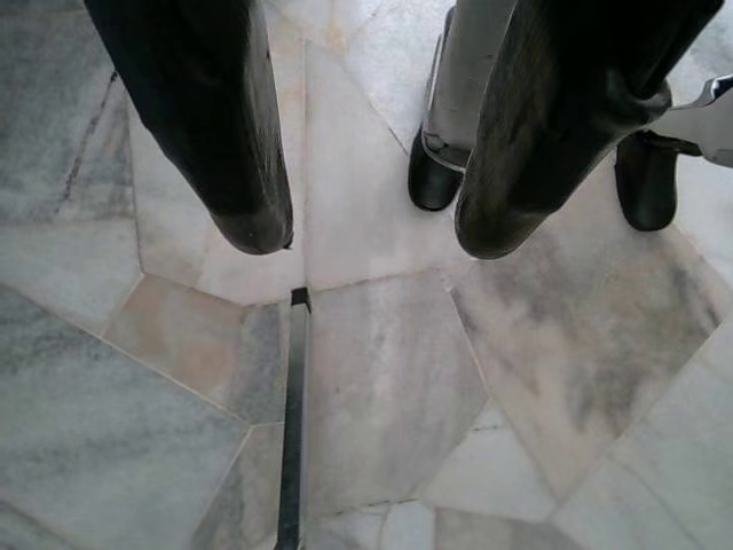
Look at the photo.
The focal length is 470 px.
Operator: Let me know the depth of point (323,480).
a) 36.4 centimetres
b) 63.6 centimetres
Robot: b
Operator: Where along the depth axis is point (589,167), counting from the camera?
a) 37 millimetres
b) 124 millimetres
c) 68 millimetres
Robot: c
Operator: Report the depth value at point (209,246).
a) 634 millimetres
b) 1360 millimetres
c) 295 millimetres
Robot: a
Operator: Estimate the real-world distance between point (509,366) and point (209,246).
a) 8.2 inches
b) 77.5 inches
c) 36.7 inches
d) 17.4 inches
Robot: d
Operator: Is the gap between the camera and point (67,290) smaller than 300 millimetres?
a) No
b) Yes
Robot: a
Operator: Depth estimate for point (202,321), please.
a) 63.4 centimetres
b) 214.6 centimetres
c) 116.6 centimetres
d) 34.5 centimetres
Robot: a
